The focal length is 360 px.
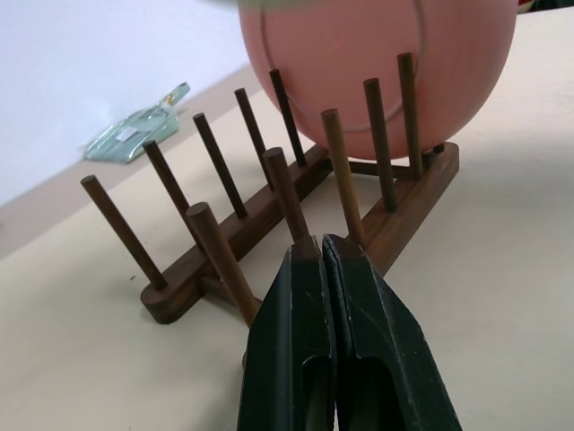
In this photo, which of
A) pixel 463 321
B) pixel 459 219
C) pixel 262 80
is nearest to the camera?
pixel 463 321

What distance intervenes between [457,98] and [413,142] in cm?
3.5

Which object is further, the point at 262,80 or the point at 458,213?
the point at 262,80

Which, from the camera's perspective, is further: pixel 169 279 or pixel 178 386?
pixel 169 279

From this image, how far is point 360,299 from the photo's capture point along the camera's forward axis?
6.9 cm

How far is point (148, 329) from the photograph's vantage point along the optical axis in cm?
21.7

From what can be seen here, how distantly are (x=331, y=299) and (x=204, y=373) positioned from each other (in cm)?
13.3

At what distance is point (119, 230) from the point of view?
199 mm

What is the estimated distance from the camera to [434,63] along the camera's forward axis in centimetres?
19.4

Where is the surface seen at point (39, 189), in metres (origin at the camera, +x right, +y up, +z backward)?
(-0.373, 0.045, -0.524)

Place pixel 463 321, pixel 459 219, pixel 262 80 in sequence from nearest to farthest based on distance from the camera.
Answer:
pixel 463 321 < pixel 459 219 < pixel 262 80

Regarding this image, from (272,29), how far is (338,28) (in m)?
0.055

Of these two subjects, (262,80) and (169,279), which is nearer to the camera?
(169,279)

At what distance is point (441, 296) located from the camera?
0.177 meters

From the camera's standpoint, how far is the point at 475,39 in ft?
0.593

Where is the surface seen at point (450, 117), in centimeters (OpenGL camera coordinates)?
(9.9, 6.2, -21.6)

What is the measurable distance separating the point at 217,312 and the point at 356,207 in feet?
0.339

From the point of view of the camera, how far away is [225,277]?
13.7 centimetres

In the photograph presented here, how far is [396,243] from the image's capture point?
0.207 meters

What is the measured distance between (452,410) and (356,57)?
0.212m

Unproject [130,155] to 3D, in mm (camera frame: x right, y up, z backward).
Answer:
(-227, 90, -506)

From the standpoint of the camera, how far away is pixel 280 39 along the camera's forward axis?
0.815ft

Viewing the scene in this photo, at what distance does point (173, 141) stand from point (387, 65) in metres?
0.393
